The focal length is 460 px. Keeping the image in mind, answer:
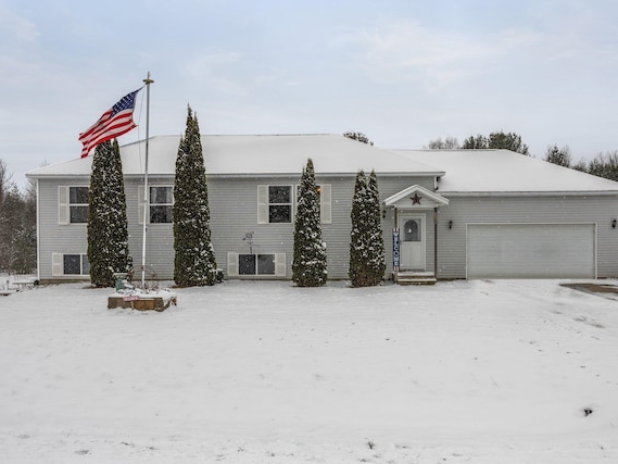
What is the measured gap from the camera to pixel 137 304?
1135 centimetres

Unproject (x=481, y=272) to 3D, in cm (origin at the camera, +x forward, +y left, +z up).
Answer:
(1723, -660, -153)

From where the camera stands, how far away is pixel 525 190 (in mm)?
16718

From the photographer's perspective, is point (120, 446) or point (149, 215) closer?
point (120, 446)

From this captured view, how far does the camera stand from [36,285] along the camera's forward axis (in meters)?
17.2

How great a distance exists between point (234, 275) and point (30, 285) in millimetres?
7387

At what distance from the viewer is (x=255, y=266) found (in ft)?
57.2

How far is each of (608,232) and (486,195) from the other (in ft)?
15.9

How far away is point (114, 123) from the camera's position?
12.9 m

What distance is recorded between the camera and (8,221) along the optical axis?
131 ft

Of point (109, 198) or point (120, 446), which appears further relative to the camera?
point (109, 198)

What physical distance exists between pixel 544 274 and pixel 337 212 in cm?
823

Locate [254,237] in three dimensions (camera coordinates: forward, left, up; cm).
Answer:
(1733, 205, -21)

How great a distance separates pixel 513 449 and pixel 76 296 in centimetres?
1293

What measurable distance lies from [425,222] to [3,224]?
36.5 m

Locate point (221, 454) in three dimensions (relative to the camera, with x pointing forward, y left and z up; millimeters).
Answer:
(5148, 984, -2494)

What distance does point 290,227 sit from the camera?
17235 mm

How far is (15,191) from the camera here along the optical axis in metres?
46.2

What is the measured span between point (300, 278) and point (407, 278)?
3796 millimetres

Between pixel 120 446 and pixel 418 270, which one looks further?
pixel 418 270

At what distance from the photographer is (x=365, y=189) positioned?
1554 cm
